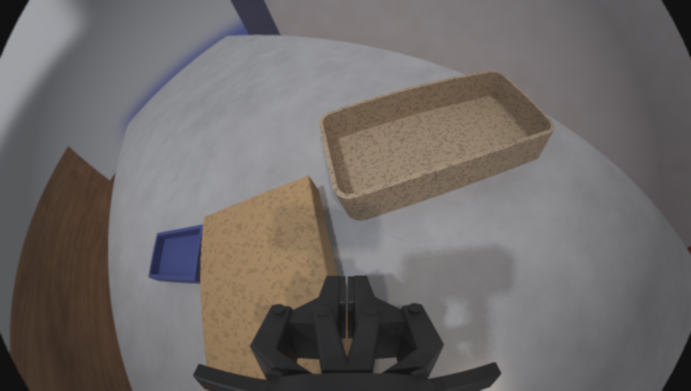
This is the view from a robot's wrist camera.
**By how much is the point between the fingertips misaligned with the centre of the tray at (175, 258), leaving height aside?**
About 18.0 centimetres.

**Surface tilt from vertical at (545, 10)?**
About 0°.

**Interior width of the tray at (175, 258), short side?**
About 4.4 centimetres.

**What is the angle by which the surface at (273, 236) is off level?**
About 0°.

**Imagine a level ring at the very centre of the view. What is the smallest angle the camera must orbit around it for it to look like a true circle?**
About 33°.

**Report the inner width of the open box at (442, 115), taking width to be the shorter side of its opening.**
About 7.8 centimetres.

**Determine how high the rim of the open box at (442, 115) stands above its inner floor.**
About 2.9 centimetres.

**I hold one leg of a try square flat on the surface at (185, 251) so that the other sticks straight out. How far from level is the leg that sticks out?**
About 90°.

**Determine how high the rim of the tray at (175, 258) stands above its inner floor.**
About 1.0 centimetres.

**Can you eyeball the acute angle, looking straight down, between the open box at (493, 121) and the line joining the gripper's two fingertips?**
About 12°.

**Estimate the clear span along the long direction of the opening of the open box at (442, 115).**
About 16.7 centimetres.

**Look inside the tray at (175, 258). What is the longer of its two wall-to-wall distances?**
About 7.7 centimetres.

